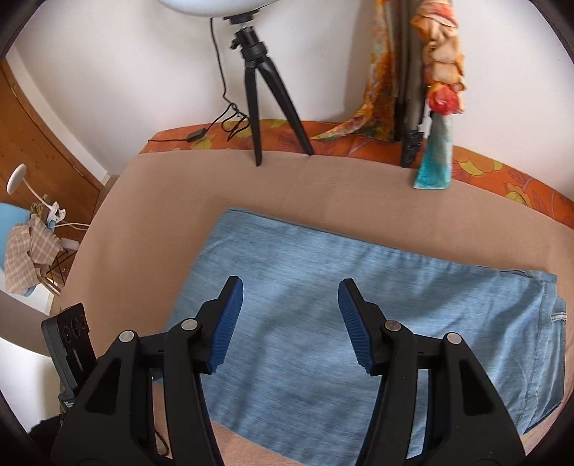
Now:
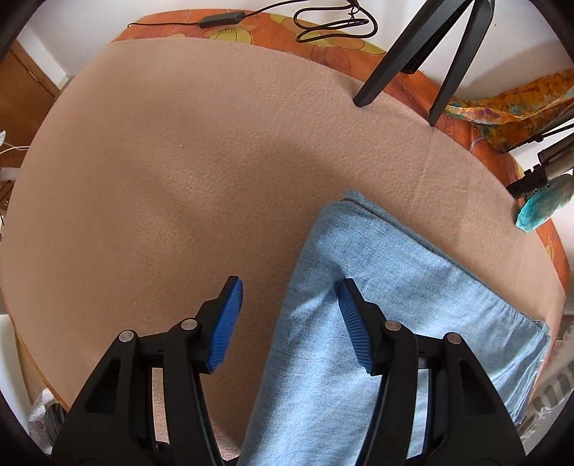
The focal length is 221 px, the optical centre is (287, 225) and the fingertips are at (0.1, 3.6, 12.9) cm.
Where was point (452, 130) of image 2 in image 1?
[332, 149]
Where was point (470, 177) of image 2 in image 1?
[341, 173]
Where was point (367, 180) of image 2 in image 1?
[256, 201]
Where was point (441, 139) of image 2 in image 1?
[315, 160]
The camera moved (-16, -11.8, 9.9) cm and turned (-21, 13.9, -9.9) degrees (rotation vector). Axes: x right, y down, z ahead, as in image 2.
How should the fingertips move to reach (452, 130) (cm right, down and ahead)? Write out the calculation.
Match in image 1: (332, 149)
Lens distortion: too large to triangulate
Depth ≈ 17.3 cm
Right of the camera ≈ 17.9 cm
Down from the camera ≈ -10.3 cm
From the fingertips = (right, down, depth) - fingertips = (17.9, -10.3, 17.3) - (0.1, 3.6, 12.9) = (17.8, -13.9, 4.4) cm
Is that point where the fingertips would close? no
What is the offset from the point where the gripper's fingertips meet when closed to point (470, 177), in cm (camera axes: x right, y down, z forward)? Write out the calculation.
Match in image 1: (341, 173)
Lens distortion: too large to triangulate
Depth ≈ 16.4 cm
Right of the camera ≈ 18.7 cm
Down from the camera ≈ -4.9 cm
From the fingertips = (right, down, depth) - fingertips = (18.7, -4.9, 16.4) - (0.1, 3.6, 12.9) = (18.6, -8.5, 3.5) cm
Is that point where the fingertips would close? no
